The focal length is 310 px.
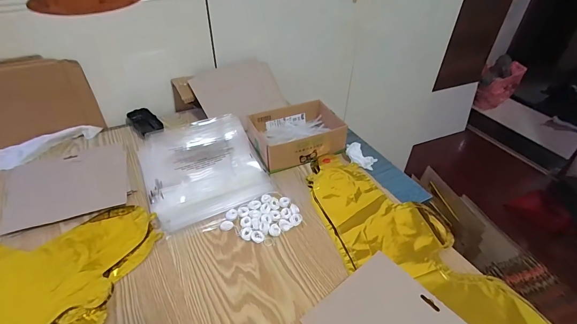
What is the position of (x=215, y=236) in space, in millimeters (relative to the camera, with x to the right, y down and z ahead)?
(-121, 123, 509)

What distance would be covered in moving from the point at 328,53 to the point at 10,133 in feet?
3.06

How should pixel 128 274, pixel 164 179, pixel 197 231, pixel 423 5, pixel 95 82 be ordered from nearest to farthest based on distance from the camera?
pixel 128 274 → pixel 197 231 → pixel 164 179 → pixel 95 82 → pixel 423 5

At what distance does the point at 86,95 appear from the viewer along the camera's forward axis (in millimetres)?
691

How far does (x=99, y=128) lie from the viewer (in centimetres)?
72.9

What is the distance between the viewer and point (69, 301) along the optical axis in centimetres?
41.7

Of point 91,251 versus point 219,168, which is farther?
point 219,168

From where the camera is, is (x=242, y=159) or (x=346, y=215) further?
(x=242, y=159)

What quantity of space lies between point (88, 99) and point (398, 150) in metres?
1.35

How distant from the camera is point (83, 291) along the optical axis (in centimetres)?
42.8

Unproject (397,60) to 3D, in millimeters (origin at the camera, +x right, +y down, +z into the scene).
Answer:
(494, -460, 1392)

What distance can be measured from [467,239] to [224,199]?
20.11 inches

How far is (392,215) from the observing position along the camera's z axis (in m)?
0.54

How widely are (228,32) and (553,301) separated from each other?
3.740 ft

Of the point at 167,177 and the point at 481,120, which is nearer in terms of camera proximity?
the point at 167,177

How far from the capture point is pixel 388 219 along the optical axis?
53.5 centimetres

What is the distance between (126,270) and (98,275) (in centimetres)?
3.7

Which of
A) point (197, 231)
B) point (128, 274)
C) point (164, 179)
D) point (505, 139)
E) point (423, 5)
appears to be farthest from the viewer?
point (505, 139)

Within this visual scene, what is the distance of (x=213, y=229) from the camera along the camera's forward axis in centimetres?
51.8

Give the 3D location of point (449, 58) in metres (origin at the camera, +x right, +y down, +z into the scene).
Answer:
(1.304, -0.844, 2.490)

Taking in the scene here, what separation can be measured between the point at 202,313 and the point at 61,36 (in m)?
0.61

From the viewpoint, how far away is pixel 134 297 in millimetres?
426

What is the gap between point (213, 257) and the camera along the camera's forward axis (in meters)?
0.48
